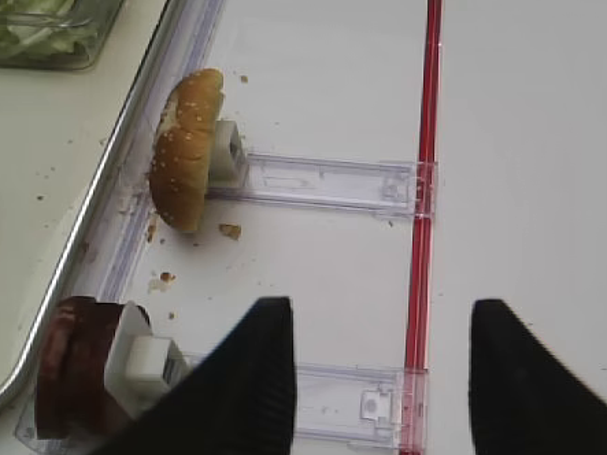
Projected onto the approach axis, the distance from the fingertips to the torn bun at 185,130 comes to 0.22m.
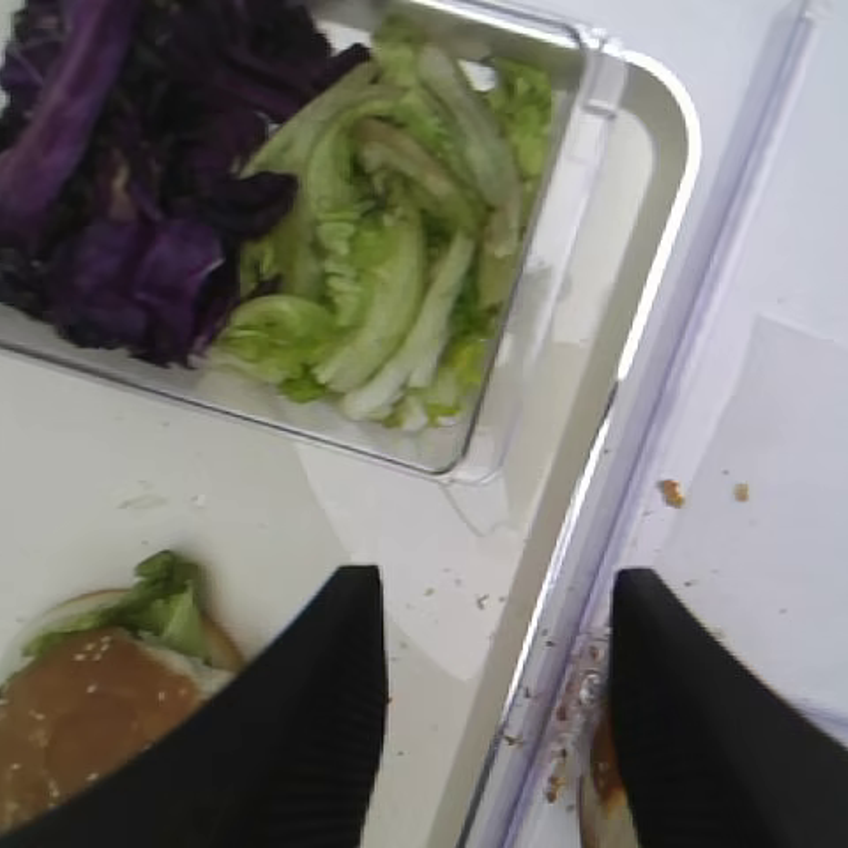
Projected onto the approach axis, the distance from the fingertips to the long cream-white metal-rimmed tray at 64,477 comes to 0.18m.
